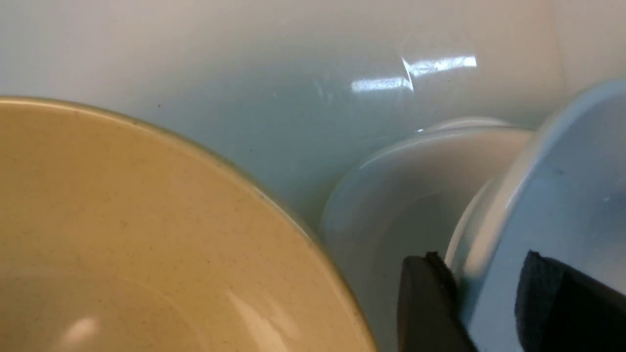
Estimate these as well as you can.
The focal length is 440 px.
Query: From the camera, how far is point 554,279?
Result: 4.1 inches
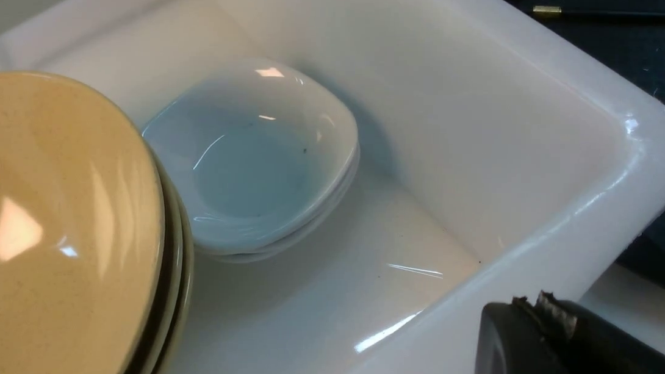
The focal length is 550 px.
Query: From the camera, how far is point 71,313?
Result: 11.0 inches
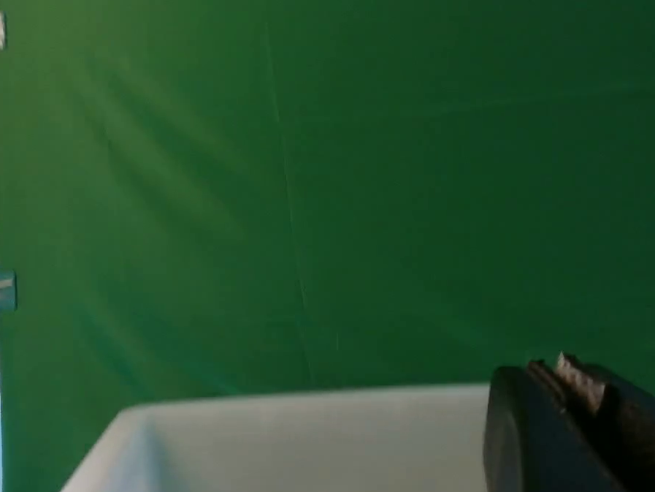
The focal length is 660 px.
Query: From the camera, how far is point 49,87?
Result: 28.3 inches
